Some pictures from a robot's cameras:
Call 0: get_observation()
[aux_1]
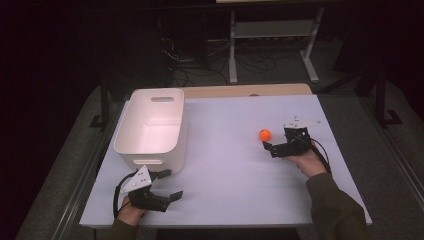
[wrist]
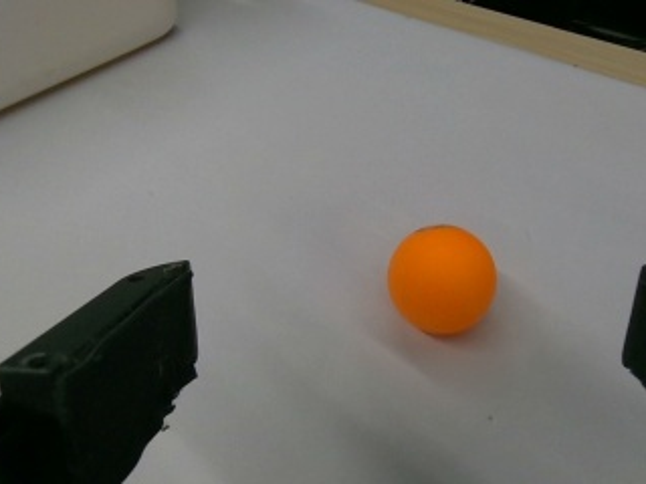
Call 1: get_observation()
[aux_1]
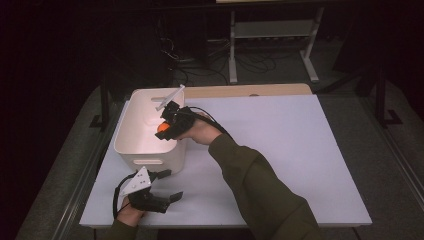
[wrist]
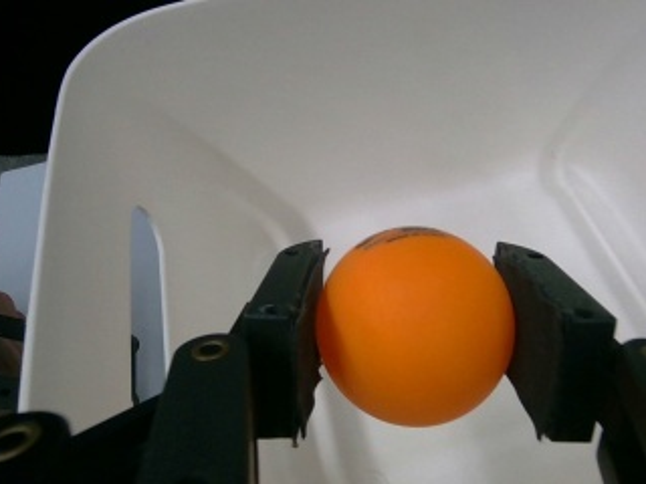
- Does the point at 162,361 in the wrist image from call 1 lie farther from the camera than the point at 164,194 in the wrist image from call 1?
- Yes.
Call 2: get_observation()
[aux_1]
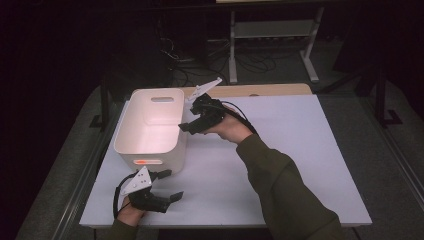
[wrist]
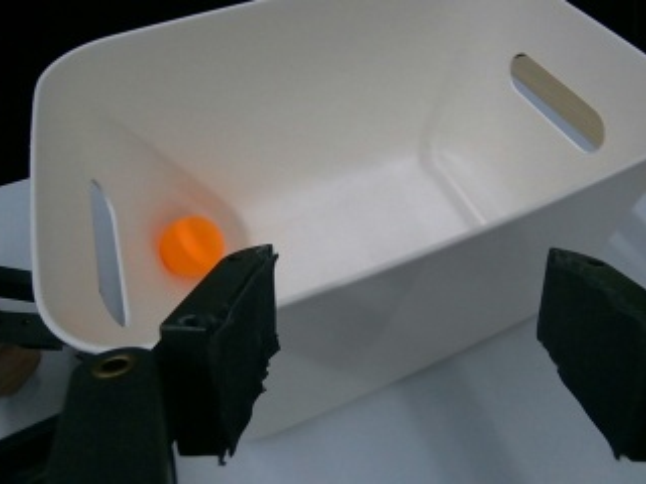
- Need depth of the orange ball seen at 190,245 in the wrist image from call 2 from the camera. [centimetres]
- Approx. 27.2 centimetres.
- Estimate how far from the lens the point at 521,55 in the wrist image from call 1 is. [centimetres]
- Approx. 21.2 centimetres.
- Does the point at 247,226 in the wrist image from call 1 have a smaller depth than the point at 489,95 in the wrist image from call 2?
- Yes.
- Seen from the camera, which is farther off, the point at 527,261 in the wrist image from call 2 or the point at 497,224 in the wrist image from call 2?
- The point at 527,261 in the wrist image from call 2.
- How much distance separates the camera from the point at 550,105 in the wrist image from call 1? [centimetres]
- Approx. 24.2 centimetres.
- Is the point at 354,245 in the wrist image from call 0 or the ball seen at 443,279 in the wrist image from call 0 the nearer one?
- The ball seen at 443,279 in the wrist image from call 0.
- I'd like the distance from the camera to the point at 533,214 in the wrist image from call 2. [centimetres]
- Approx. 14.6 centimetres.
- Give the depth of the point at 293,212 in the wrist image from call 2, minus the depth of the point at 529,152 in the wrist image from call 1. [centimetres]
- 7.6 centimetres.
